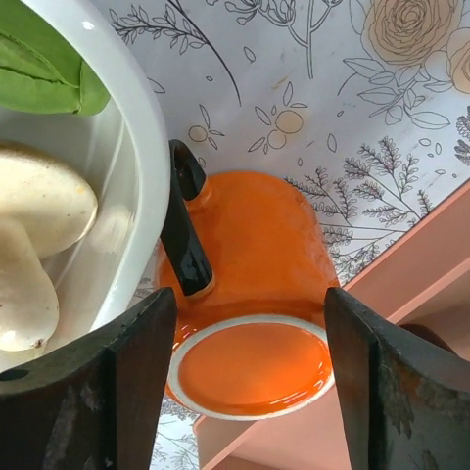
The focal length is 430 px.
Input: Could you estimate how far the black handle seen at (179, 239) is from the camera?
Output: 14.7 centimetres
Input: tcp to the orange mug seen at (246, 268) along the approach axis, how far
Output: 0.9 centimetres
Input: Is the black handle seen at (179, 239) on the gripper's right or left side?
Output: left
